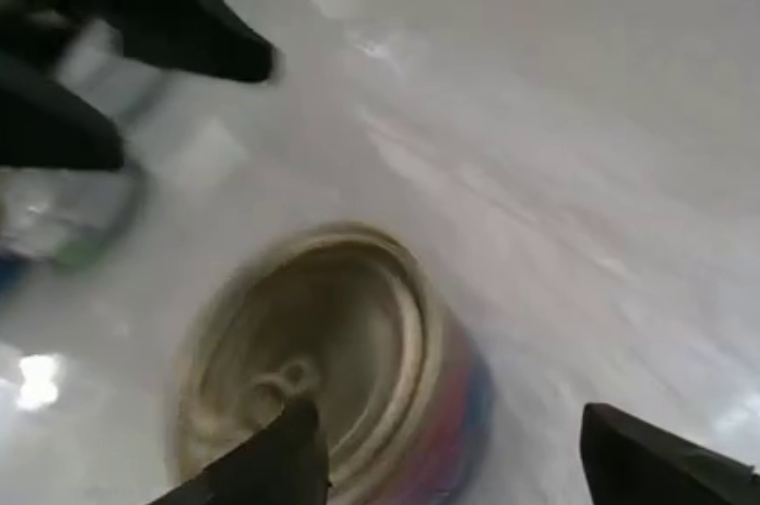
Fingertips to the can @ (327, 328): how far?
Estimated at 5.8 centimetres.

